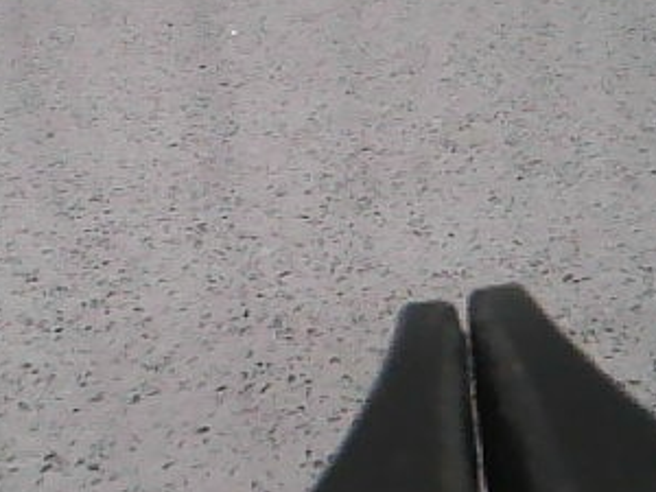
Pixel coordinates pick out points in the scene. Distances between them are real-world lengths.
<question>Based on this photo, what's the distance between the spot at 119,383 and the spot at 403,66? Round it.</question>
<answer>19 centimetres.</answer>
<question>Based on this photo, what's the distance between the spot at 571,55 and the spot at 62,235? Round it.</question>
<answer>20 centimetres.</answer>
<question>Based on this photo, what's the distance between the spot at 333,180 and the spot at 276,326? Round it.</question>
<answer>7 centimetres.</answer>
